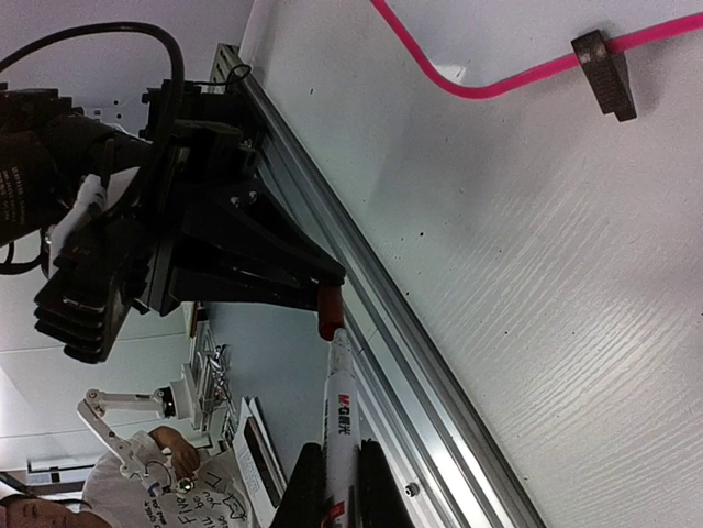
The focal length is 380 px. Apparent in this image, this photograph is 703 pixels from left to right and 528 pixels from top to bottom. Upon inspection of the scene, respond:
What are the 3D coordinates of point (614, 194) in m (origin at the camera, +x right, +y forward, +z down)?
(0.128, 0.145, -0.033)

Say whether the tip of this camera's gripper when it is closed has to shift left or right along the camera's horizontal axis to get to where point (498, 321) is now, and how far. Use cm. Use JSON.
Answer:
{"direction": "right", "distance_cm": 8.9}

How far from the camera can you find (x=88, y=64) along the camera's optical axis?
48.2 cm

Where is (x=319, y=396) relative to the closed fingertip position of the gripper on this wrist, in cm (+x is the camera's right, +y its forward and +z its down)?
(-2.8, 29.2, 8.8)

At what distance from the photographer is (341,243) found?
1.077ft

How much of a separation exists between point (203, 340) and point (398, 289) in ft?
2.153

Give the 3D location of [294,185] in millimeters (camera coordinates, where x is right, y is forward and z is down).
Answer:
(-52, 396, -85)

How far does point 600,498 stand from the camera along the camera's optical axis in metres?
0.147

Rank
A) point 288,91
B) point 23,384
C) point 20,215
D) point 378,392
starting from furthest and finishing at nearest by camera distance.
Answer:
point 23,384 → point 288,91 → point 378,392 → point 20,215

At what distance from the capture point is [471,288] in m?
0.226

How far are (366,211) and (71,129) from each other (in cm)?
22.8

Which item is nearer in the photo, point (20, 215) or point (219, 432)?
point (20, 215)

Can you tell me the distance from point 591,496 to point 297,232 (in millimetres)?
222

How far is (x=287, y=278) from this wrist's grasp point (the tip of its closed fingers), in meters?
0.101

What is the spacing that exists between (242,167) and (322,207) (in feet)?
0.526

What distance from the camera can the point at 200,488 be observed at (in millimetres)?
849

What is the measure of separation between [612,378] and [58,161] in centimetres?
31.2

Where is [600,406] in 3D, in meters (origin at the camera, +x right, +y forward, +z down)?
(0.131, 0.154, 0.072)

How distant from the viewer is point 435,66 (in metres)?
0.154

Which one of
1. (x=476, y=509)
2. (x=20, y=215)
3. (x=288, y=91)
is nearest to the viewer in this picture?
(x=20, y=215)

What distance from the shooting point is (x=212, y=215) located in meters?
0.160

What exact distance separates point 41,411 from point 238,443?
7.018 feet

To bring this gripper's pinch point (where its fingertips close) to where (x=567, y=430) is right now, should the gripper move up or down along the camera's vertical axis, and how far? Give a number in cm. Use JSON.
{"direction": "down", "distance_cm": 3.9}

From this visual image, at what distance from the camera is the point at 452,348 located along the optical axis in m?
0.242

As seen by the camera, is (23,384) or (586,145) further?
(23,384)

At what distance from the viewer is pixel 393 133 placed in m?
0.275
